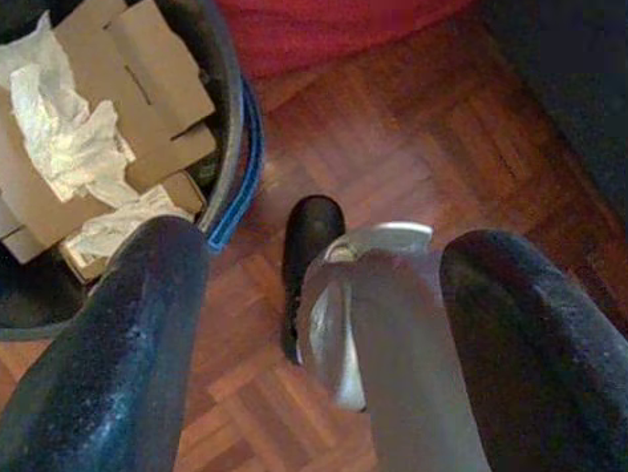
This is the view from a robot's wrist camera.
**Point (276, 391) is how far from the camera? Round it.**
65 cm

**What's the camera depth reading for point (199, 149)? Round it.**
44 cm

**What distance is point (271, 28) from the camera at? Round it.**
48 cm

